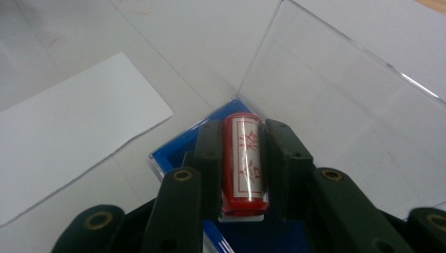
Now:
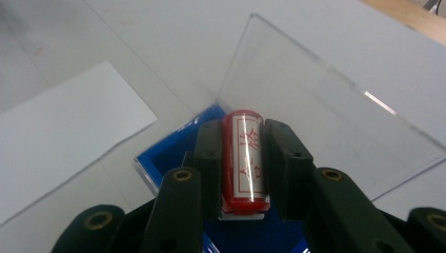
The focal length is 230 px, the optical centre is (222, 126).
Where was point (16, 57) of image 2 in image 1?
[31, 47]
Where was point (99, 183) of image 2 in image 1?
[111, 180]
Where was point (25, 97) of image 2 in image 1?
[39, 88]
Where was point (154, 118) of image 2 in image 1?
[170, 113]
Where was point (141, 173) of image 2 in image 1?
[156, 170]
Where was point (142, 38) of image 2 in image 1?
[158, 29]
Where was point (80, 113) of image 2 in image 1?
[93, 106]
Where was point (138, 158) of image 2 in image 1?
[153, 155]
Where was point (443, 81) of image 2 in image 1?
out of view
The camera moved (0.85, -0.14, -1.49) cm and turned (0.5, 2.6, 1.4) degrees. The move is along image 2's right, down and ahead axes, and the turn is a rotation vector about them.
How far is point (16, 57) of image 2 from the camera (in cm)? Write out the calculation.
Same point in image 1: (31, 47)
Lens distortion: small
With the camera's turn undone = (31, 47) rotated by (-0.5, -2.6, -1.4) degrees = (11, 51)
Parallax in y = 51 - 57 = -6 px, too small to triangulate
Depth ≈ 25.1 cm
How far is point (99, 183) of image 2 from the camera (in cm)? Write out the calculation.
Same point in image 1: (111, 180)
Lens distortion: small
With the camera's turn undone = (111, 180) rotated by (-0.5, -2.6, -1.4) degrees = (99, 186)
Parallax in y = 186 - 183 = 3 px, too small to triangulate
Depth ≈ 18.6 cm
